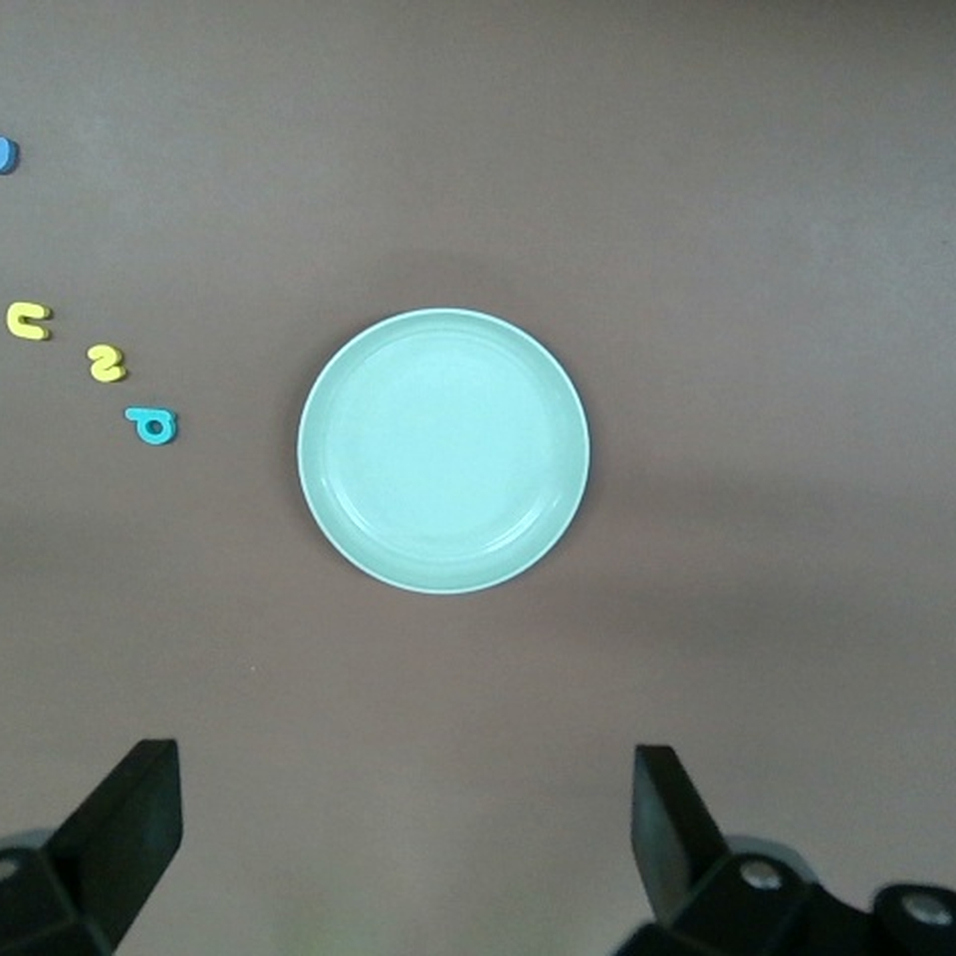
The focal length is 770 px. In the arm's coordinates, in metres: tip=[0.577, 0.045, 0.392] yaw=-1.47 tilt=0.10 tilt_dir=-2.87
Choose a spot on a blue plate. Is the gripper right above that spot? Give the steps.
Blue plate: pixel (445, 429)
Going straight down, the gripper lands at: (435, 451)
Offset right in the picture ≈ 0.008 m
Offset up in the picture ≈ 0.015 m
Picture right, in the arm's axes = (cos(yaw), sin(yaw)) = (cos(-1.47), sin(-1.47)) = (0.101, -0.995)
Picture up, in the arm's axes = (-sin(yaw), cos(yaw)) = (0.995, 0.101)
Move = offset right × picture right + offset up × picture up = 0.008 × (0.101, -0.995) + 0.015 × (0.995, 0.101) = (0.016, -0.006) m
Target = tip + move = (0.577, 0.045) + (0.016, -0.006) = (0.593, 0.039) m
Distance to move = √(0.016² + (-0.006)²) = 0.017 m
Lined up (within 0.02 m)? 0.017 < 0.02, so yes
